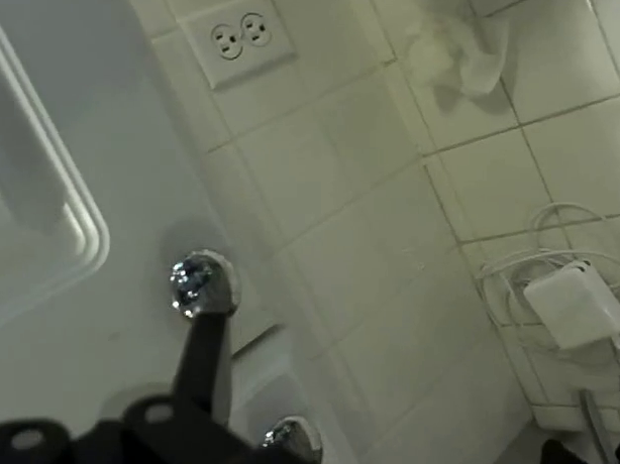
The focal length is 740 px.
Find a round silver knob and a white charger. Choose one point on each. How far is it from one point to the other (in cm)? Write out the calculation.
Round silver knob: pixel (205, 284), depth ≈ 28.7 cm
White charger: pixel (583, 315), depth ≈ 74.9 cm
Gap across the image ≈ 33.2 cm
Depth gap = 74.9 - 28.7 = 46.2 cm
Distance = sqrt(gap across the image^2 + depth gap^2) = sqrt(33.2^2 + 46.2^2) = 56.9 cm
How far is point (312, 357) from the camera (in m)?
0.716
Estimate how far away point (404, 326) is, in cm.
79.2
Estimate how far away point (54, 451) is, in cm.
10.4
